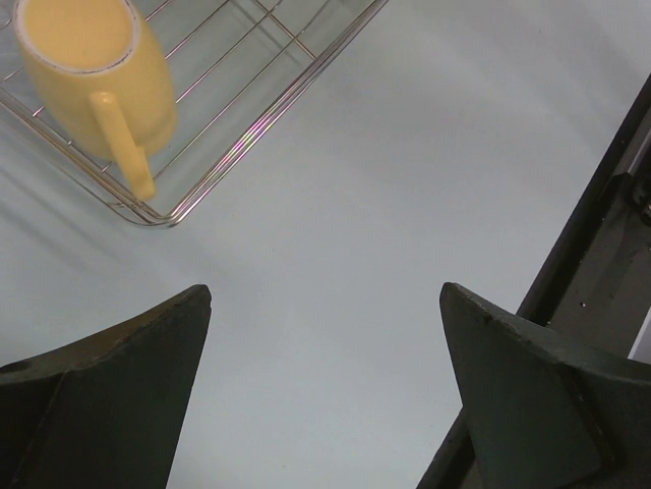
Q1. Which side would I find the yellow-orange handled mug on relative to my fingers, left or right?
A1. left

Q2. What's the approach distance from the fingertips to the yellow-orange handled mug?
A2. 119 mm

